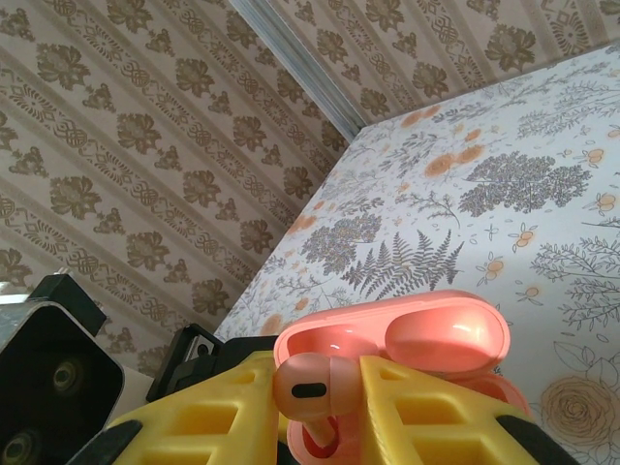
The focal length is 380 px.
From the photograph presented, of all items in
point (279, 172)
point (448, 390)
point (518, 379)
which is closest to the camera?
point (448, 390)

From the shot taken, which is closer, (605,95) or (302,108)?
(605,95)

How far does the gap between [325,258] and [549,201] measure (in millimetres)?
286

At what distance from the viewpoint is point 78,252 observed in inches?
22.87

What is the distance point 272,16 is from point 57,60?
37.3 cm

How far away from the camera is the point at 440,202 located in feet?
1.42

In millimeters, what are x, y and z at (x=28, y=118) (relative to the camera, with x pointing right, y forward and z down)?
(-414, 544, -165)

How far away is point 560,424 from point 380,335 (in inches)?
7.72

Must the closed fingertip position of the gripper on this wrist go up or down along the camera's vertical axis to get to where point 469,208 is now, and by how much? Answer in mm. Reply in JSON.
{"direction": "up", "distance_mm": 60}

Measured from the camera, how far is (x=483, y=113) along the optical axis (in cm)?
49.4

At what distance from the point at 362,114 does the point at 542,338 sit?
2.117ft

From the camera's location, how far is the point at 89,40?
58.1 centimetres

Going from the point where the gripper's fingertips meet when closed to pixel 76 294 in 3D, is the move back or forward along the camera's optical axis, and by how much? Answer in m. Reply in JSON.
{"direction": "forward", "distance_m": 0.024}

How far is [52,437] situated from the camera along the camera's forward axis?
0.308 ft

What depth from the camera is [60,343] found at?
0.10 metres

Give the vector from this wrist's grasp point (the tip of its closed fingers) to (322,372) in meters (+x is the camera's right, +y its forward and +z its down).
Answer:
(0.001, -0.013, -0.006)

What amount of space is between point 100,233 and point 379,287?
1.484 ft

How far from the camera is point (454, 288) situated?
0.34 meters

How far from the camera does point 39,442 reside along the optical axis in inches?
3.57

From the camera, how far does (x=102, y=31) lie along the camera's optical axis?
590 mm

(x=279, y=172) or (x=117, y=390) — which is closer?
(x=117, y=390)

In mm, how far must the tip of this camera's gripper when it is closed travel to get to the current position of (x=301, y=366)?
14

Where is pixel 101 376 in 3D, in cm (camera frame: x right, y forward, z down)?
(-6.1, 10.8, 4.1)

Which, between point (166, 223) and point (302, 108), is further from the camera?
point (302, 108)

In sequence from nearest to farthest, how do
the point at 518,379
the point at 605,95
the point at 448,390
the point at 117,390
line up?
the point at 448,390
the point at 117,390
the point at 518,379
the point at 605,95

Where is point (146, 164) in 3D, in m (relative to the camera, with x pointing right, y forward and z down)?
(-0.277, 0.629, -0.114)

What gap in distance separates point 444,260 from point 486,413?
32.2cm
